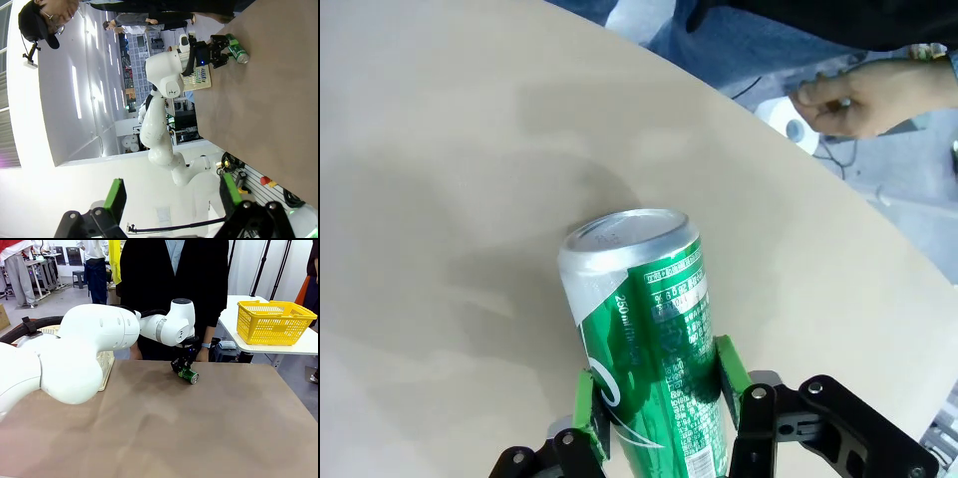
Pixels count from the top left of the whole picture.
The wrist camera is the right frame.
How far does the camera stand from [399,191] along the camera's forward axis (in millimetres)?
116

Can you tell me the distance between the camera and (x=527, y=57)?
11.6 centimetres

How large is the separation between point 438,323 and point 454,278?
0.023m

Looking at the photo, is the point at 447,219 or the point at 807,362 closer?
the point at 447,219

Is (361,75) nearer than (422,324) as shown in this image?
Yes

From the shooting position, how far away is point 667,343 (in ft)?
0.373

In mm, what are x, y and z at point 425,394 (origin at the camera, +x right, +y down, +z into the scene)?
(-101, 71, 145)

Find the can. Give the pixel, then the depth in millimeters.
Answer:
(649, 329), 111 millimeters

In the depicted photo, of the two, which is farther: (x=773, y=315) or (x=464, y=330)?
(x=773, y=315)

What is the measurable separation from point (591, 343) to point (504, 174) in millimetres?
69

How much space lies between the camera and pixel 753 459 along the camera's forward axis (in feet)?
0.263

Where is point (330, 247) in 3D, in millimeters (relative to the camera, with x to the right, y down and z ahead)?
(-125, 0, 112)

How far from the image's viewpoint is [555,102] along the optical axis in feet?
0.408

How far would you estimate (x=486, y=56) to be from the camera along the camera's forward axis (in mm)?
111

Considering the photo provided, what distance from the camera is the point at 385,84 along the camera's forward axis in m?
0.102

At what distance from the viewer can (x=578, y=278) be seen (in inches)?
4.37

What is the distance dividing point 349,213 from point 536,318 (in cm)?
9.2

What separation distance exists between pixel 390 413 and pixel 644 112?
7.50 inches
